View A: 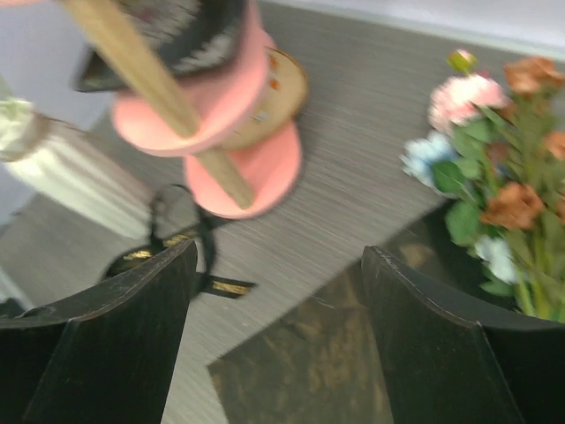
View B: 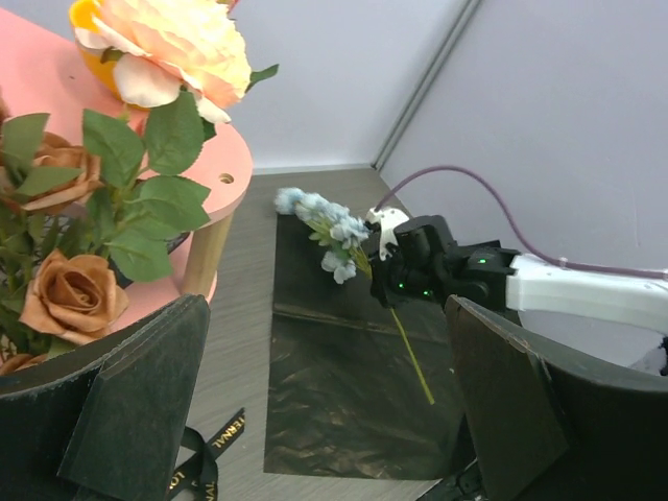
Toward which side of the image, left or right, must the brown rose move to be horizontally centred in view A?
Left.

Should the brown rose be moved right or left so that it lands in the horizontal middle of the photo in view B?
Right.

